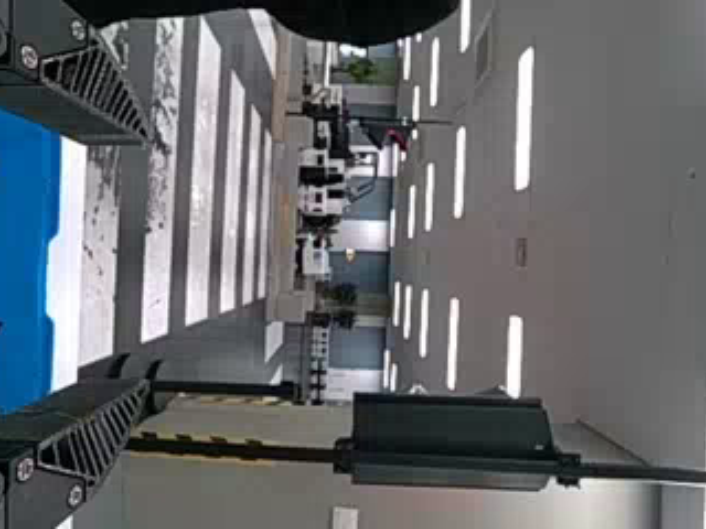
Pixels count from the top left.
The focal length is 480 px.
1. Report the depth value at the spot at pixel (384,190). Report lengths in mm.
12149 millimeters
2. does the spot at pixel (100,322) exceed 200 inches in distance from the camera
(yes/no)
no
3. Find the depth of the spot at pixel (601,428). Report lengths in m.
2.980 meters
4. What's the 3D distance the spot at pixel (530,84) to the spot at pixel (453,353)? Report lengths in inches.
142.6 inches
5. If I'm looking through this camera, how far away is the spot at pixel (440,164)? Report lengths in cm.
817.2 centimeters
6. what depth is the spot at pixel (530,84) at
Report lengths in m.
4.496 meters
